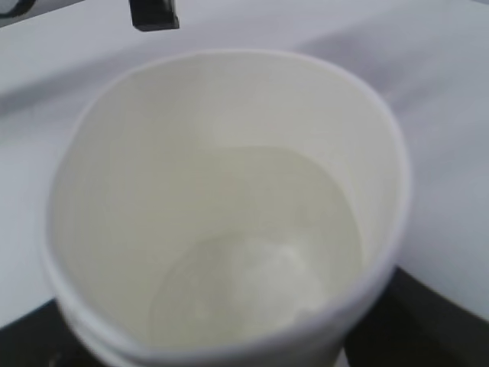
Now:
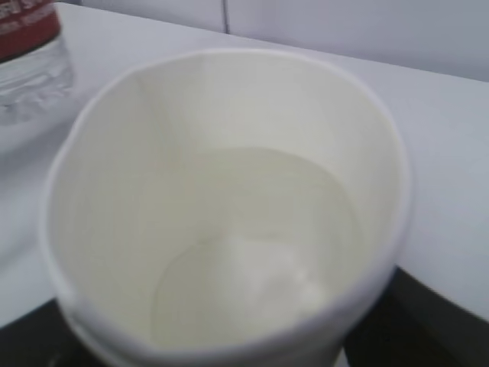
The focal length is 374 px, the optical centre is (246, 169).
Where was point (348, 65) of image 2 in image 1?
out of view
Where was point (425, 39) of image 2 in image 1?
out of view
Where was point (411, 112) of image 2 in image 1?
out of view
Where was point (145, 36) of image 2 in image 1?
out of view
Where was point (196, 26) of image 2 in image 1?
out of view
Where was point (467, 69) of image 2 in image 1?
out of view
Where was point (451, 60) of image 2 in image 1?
out of view
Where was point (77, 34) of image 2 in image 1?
out of view
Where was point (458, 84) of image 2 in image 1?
out of view
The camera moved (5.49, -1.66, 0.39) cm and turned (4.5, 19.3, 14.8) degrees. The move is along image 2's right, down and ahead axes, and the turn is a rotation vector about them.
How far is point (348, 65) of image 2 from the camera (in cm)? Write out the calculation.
Same point in image 1: out of view, so can't triangulate
Depth ≈ 34.5 cm
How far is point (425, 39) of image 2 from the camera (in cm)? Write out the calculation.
Same point in image 1: out of view, so can't triangulate
Depth ≈ 31.9 cm
